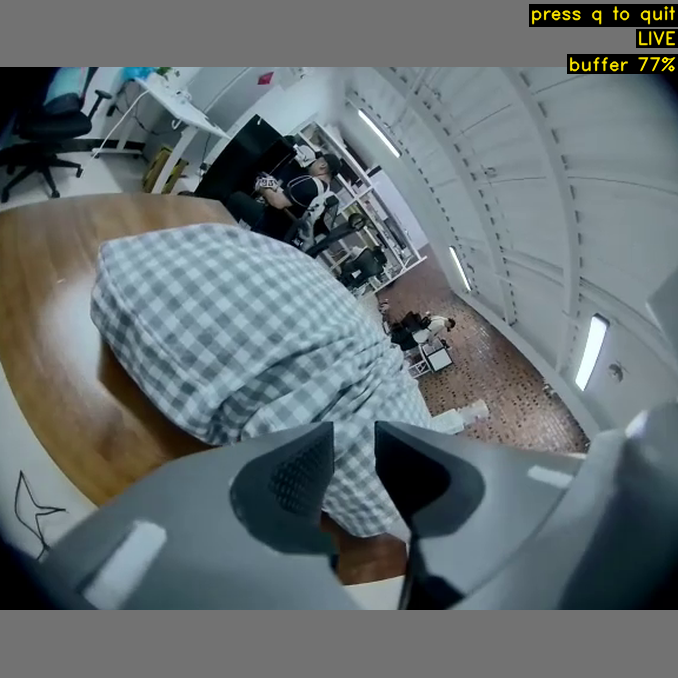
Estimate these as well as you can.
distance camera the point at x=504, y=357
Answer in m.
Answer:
~2.59m.
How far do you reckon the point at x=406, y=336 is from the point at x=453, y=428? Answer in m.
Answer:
~1.97m.
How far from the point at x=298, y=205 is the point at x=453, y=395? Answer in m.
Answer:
~3.61m.
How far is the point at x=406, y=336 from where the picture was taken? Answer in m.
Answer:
~3.54m.
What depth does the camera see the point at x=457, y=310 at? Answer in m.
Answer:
~4.08m.
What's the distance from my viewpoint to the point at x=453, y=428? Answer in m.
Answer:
~2.22m.
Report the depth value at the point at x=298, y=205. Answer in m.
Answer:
~1.11m.
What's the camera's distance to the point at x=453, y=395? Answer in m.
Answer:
~2.85m.
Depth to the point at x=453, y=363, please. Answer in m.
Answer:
~3.26m.
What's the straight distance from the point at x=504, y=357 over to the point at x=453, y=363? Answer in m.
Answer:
~1.02m.
